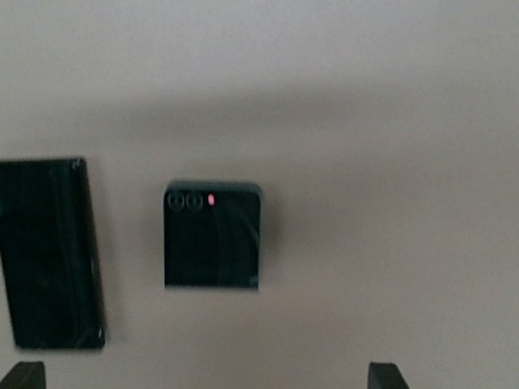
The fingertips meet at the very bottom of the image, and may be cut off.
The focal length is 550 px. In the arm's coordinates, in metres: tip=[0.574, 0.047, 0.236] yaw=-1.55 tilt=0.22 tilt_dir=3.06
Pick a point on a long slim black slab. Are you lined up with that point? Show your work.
Long slim black slab: at (45, 252)
Where the gripper would land: (235, 154)
Offset right in the image ≈ -0.146 m
Offset up in the image ≈ -0.071 m
Image right, in the arm's axes = (cos(yaw), sin(yaw)) = (cos(-1.55), sin(-1.55)) = (0.021, -1.000)
Image up, in the arm's axes = (-sin(yaw), cos(yaw)) = (1.000, 0.021)
Move = offset right × image right + offset up × image up = -0.146 × (0.021, -1.000) + (-0.071) × (1.000, 0.021) = (-0.074, 0.145) m
Goal = tip + move = (0.574, 0.047) + (-0.074, 0.145) = (0.500, 0.192) m
Length of the move = √((-0.074)² + 0.145²) = 0.163 m
Lined up (within 0.02 m)? 0.163 ≥ 0.02, so no
